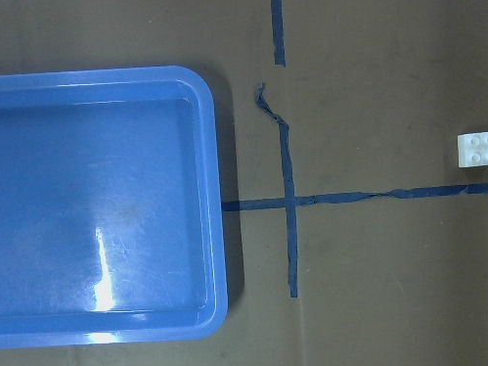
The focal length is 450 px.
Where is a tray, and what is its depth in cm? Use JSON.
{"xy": [82, 195], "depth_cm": 46.3}
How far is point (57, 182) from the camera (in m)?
0.461
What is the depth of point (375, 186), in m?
0.459
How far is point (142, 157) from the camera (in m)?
0.457
